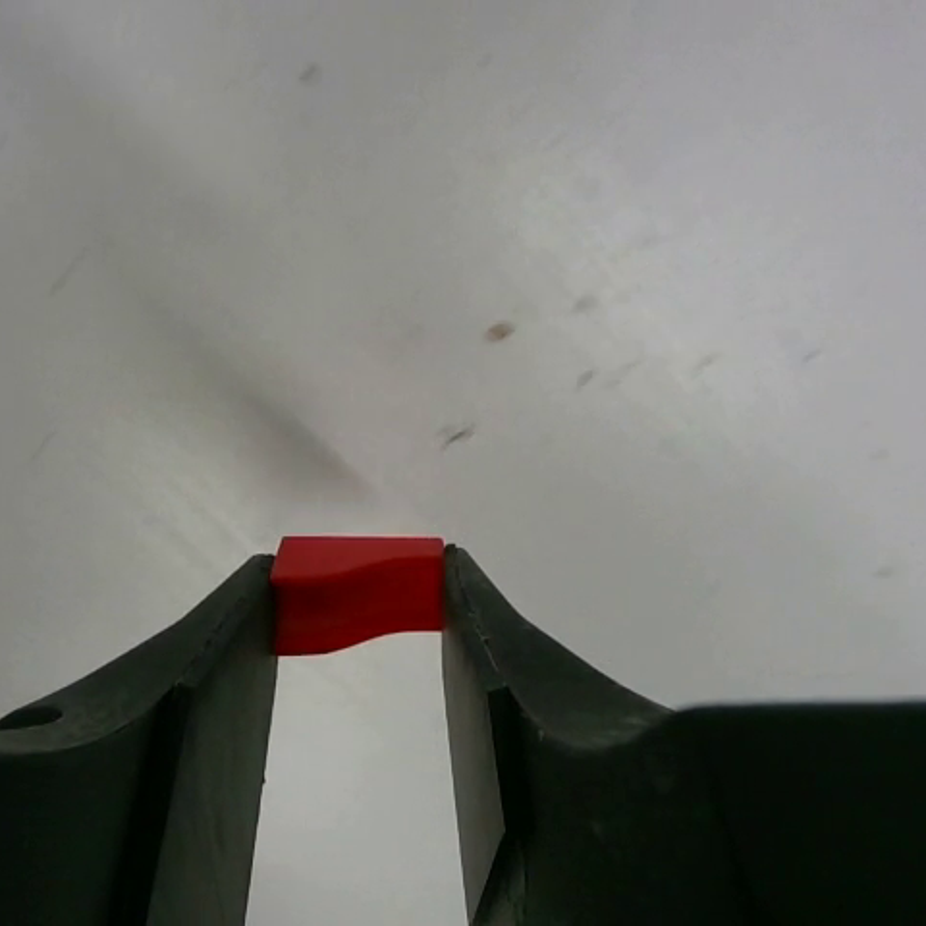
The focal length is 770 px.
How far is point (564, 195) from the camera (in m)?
0.17
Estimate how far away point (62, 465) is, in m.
0.19
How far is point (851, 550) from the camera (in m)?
0.21
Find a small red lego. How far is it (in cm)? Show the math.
Position in the image: (357, 589)
Endpoints: (357, 537), (357, 643)
Apparent size = 643 − 537 = 106 px
Real size ≈ 1.9 cm
Depth = focal length × real size / apparent size = 770 × 1.9 / 106 = 13.8 cm
